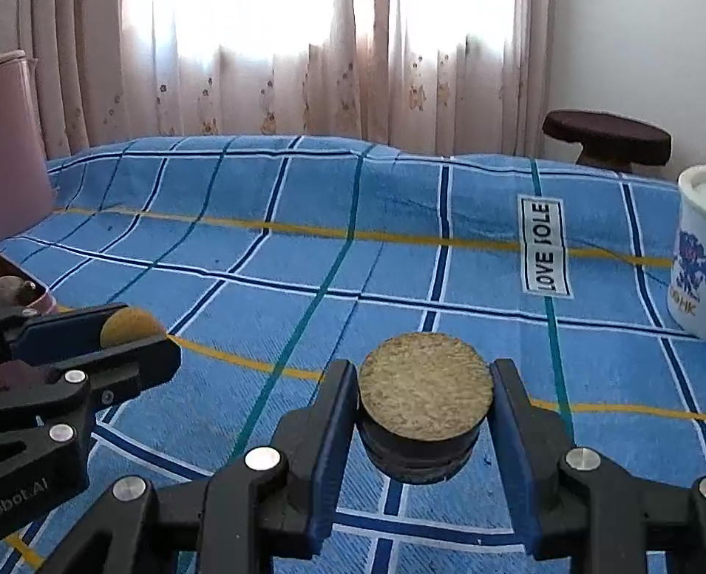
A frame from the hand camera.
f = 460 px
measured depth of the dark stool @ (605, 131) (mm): 1604
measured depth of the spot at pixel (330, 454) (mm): 86
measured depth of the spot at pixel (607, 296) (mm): 285
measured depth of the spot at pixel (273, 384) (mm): 236
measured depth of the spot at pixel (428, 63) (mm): 1597
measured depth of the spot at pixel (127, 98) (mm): 989
